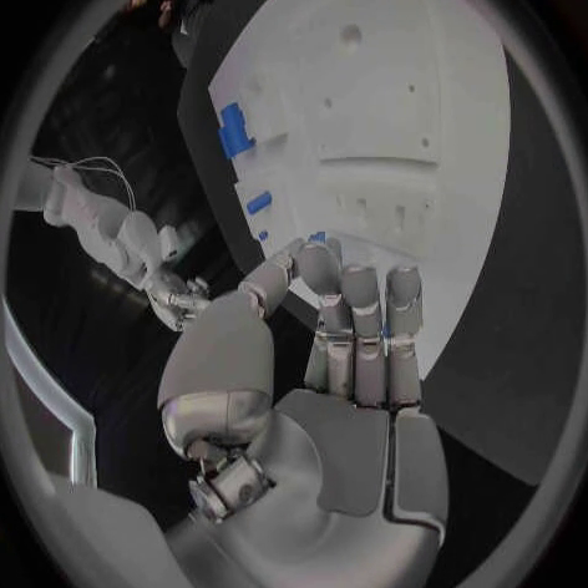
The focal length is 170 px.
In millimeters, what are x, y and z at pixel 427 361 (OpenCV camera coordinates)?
(183, 75, 183)

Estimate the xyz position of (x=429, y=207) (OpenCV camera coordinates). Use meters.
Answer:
(0.100, -0.052, 0.096)

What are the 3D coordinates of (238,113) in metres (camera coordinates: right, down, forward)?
(-0.078, -0.198, 0.179)

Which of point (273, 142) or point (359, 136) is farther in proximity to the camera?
point (273, 142)

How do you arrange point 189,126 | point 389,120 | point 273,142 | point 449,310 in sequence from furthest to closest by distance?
point 189,126
point 273,142
point 449,310
point 389,120

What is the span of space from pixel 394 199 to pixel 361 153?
0.040 meters

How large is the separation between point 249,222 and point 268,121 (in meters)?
0.202

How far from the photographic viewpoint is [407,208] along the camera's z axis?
4.33 inches

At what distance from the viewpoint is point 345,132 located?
0.377 ft

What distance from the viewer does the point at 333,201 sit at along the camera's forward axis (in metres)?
0.167

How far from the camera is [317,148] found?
0.486ft

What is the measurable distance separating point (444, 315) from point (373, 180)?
0.430 ft

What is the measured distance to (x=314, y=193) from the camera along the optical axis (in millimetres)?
187

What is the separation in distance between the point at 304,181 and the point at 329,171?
4.2 centimetres

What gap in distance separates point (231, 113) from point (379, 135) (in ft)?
0.650

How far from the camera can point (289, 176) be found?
203 mm

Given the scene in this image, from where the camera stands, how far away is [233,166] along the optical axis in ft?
1.035

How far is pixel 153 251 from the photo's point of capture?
0.751 feet

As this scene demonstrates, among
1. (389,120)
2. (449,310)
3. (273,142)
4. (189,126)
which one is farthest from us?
(189,126)

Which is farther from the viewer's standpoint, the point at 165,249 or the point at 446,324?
the point at 165,249

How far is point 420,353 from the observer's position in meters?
0.188

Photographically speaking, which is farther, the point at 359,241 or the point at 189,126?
the point at 189,126

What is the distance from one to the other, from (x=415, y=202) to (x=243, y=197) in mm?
297
